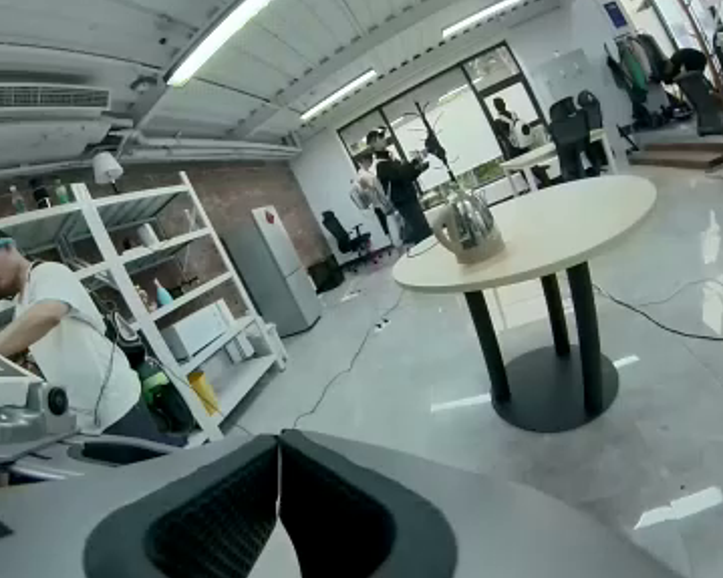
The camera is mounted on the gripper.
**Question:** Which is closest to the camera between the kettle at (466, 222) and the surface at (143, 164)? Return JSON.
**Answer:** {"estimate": "kettle at (466, 222)"}

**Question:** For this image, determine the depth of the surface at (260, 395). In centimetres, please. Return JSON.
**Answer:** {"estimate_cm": 242.1}

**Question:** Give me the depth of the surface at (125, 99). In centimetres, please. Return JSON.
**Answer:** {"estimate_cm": 199.2}

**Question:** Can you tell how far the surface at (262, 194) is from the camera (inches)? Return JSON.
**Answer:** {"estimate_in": 184.4}

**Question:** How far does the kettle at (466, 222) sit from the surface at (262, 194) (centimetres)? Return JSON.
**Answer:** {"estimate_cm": 441.2}

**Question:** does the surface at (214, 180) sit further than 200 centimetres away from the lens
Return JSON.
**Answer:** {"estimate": true}

